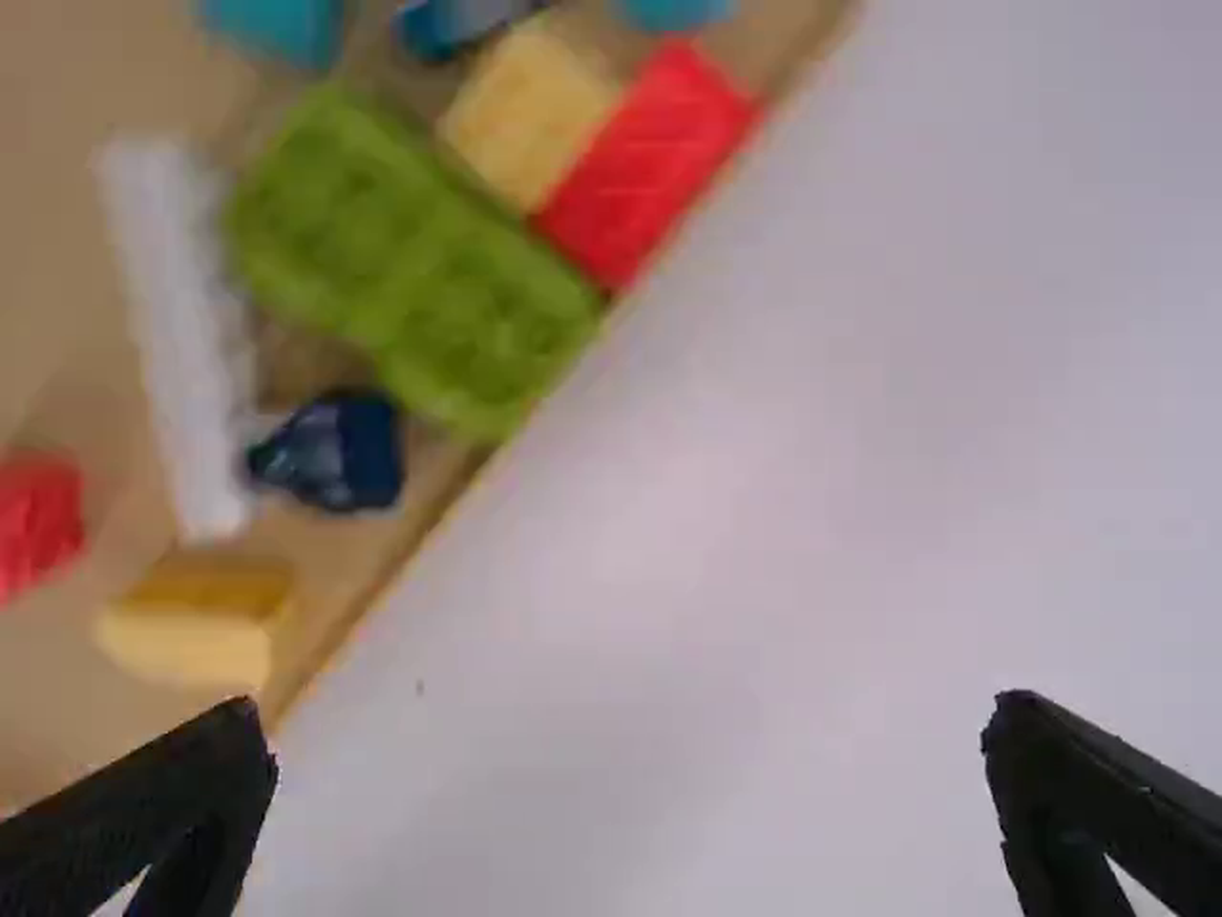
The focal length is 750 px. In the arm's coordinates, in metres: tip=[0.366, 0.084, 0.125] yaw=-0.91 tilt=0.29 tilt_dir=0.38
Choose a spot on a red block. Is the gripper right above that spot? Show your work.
Red block: at (650, 161)
Spot straight below the gripper: (591, 490)
Offset right in the image ≈ 0.017 m
Offset up in the image ≈ 0.098 m
Image right, in the arm's axes = (cos(yaw), sin(yaw)) = (cos(-0.91), sin(-0.91)) = (0.614, -0.790)
Image up, in the arm's axes = (-sin(yaw), cos(yaw)) = (0.790, 0.614)
Move = offset right * image right + offset up * image up = 0.017 * (0.614, -0.790) + 0.098 * (0.790, 0.614) = (0.088, 0.047) m
Target = tip + move = (0.366, 0.084) + (0.088, 0.047) = (0.454, 0.131) m
Length of the move = sqrt(0.088^2 + 0.047^2) = 0.100 m
Lined up (within 0.02 m)? 0.100 >= 0.02, so no
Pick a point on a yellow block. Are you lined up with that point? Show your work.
Yellow block: at (531, 113)
Spot straight below the gripper: (591, 490)
Offset right in the image ≈ -0.016 m
Offset up in the image ≈ 0.108 m
Image right, in the arm's axes = (cos(yaw), sin(yaw)) = (cos(-0.91), sin(-0.91)) = (0.614, -0.790)
Image up, in the arm's axes = (-sin(yaw), cos(yaw)) = (0.790, 0.614)
Move = offset right * image right + offset up * image up = -0.016 * (0.614, -0.790) + 0.108 * (0.790, 0.614) = (0.075, 0.079) m
Target = tip + move = (0.366, 0.084) + (0.075, 0.079) = (0.441, 0.163) m
Length of the move = sqrt(0.075^2 + 0.079^2) = 0.109 m
Lined up (within 0.02 m)? 0.109 >= 0.02, so no
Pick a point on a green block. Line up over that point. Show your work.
Green block: at (411, 268)
Spot straight below the gripper: (591, 490)
Offset right in the image ≈ -0.048 m
Offset up in the image ≈ 0.068 m
Image right, in the arm's axes = (cos(yaw), sin(yaw)) = (cos(-0.91), sin(-0.91)) = (0.614, -0.790)
Image up, in the arm's axes = (-sin(yaw), cos(yaw)) = (0.790, 0.614)
Move = offset right * image right + offset up * image up = -0.048 * (0.614, -0.790) + 0.068 * (0.790, 0.614) = (0.024, 0.080) m
Target = tip + move = (0.366, 0.084) + (0.024, 0.080) = (0.390, 0.164) m
Length of the move = sqrt(0.024^2 + 0.080^2) = 0.084 m
Lined up already (within 0.02 m)? 0.084 >= 0.02, so no
